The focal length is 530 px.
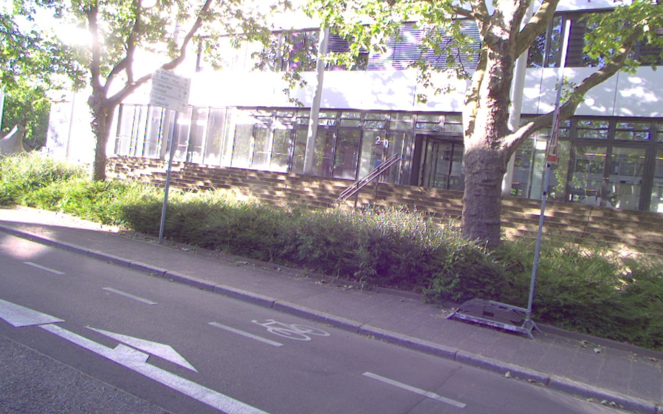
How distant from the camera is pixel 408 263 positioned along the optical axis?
858 cm

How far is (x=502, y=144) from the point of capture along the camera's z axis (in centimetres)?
869

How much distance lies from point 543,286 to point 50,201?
1203 centimetres

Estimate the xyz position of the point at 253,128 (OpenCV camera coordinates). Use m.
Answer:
(-4.26, -4.09, 28.55)

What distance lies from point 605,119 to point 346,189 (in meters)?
9.54

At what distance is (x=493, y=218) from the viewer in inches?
341

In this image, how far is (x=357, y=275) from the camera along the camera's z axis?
886 centimetres

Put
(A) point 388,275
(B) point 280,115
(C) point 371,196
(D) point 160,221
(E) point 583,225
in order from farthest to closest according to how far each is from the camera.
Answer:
(B) point 280,115 → (C) point 371,196 → (E) point 583,225 → (D) point 160,221 → (A) point 388,275

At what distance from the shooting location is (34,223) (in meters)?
12.1

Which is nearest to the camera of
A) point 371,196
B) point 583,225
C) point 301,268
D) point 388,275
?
point 388,275

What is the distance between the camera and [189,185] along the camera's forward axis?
67.6 ft

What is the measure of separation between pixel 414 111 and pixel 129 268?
52.3 feet

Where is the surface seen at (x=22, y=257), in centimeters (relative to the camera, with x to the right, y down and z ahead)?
(-500, 79, 845)

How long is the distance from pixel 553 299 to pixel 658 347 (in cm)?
133

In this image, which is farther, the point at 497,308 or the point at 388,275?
the point at 388,275

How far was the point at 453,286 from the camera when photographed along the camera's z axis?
26.8 ft

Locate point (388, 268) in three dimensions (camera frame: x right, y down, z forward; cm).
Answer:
(97, 100, 904)

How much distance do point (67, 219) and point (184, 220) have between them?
12.8 feet

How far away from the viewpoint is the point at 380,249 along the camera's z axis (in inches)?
349

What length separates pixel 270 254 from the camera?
10087 mm

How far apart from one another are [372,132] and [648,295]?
17.6 metres

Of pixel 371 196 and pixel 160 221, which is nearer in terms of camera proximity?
pixel 160 221
